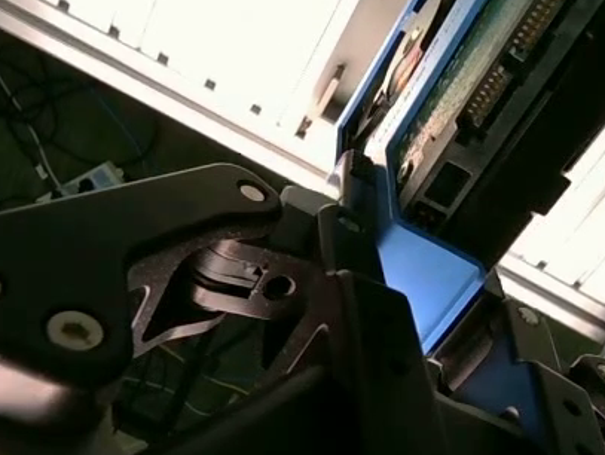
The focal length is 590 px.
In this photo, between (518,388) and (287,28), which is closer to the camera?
(518,388)

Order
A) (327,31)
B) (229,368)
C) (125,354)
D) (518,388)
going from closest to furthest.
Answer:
(125,354) < (518,388) < (327,31) < (229,368)

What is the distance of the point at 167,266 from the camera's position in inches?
3.77

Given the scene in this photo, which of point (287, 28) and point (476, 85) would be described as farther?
point (287, 28)

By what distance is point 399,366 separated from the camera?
0.269 feet

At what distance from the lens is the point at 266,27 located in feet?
1.477

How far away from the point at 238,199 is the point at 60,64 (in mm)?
1411

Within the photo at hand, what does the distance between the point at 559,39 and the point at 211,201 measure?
7.1cm

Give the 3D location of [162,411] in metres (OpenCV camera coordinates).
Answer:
(-0.416, 0.550, 1.774)

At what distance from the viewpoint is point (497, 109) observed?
0.118 metres

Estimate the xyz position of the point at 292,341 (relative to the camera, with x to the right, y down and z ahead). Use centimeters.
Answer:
(-0.2, 2.0, 10.3)

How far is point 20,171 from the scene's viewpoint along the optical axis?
4.890 ft

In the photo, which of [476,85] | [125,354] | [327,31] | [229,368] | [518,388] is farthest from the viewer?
[229,368]

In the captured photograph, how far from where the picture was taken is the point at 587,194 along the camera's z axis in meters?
0.470

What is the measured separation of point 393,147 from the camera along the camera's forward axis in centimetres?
16.1

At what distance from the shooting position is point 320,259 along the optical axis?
0.351 ft

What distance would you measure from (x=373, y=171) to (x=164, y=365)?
1.646 meters

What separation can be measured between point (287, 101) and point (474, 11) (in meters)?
0.337

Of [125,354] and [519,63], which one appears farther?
[519,63]

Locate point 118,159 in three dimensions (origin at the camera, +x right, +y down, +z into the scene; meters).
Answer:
(-0.435, -0.159, 1.451)

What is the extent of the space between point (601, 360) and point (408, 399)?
0.064 metres

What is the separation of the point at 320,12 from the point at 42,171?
1231mm

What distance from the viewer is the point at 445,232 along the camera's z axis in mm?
127
